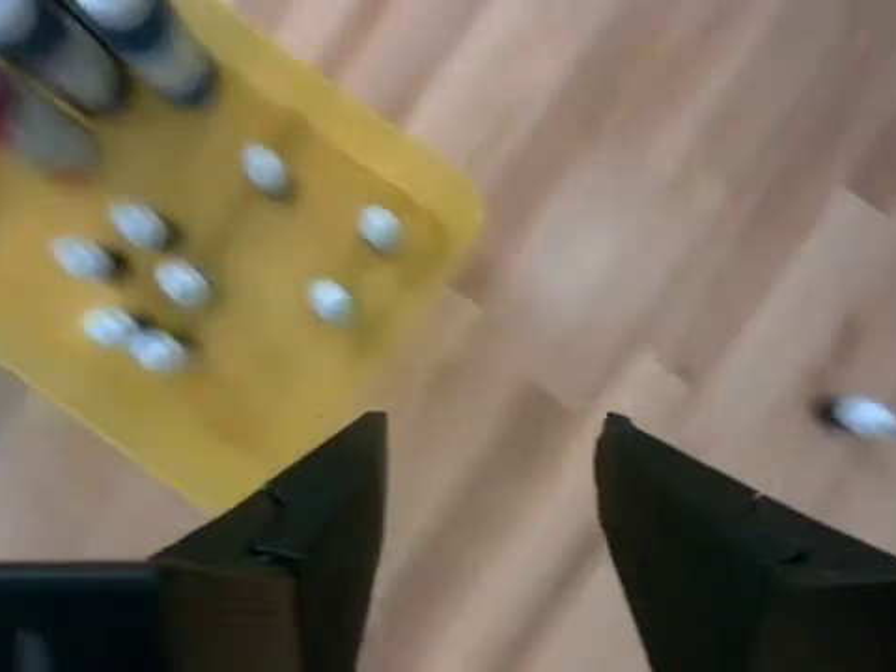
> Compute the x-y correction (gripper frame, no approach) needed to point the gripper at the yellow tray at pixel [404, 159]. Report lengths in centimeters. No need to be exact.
3 cm left, 4 cm up
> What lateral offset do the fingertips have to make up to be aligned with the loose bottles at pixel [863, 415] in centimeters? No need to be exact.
20 cm right
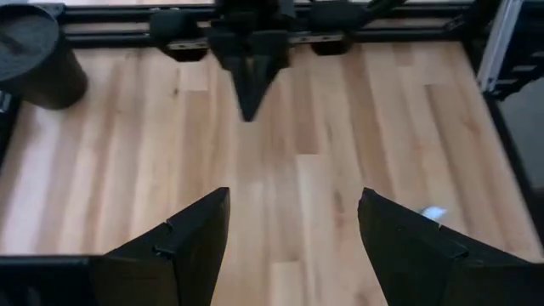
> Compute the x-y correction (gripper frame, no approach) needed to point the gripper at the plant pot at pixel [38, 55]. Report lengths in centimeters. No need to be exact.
30 cm left, 6 cm up
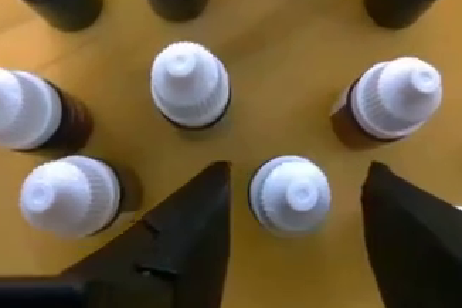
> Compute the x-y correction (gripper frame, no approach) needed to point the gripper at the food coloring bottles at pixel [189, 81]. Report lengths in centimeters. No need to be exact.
3 cm left, 3 cm up
